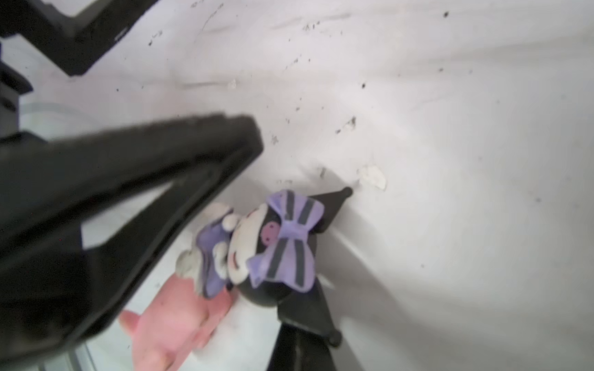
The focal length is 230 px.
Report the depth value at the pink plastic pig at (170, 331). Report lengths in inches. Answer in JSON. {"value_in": 3.6}
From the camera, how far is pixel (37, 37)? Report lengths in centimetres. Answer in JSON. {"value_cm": 9.8}
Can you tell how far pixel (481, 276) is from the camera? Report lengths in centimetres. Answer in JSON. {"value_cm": 8.0}
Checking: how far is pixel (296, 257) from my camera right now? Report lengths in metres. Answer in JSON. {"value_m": 0.075}
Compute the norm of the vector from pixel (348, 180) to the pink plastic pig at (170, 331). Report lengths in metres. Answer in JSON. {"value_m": 0.090}
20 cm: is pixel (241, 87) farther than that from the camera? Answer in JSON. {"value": false}
